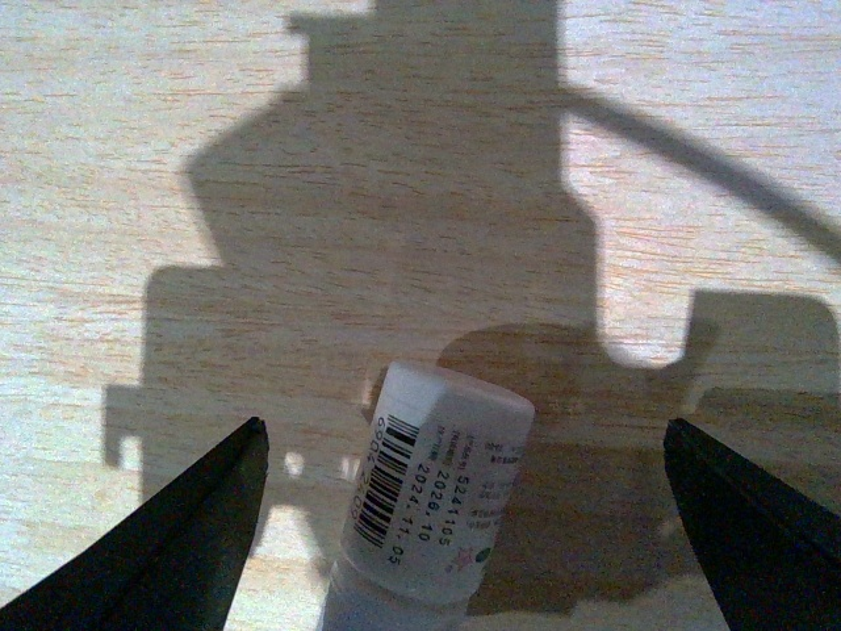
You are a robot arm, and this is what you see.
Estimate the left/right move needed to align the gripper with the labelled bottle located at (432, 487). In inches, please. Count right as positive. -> -0.2
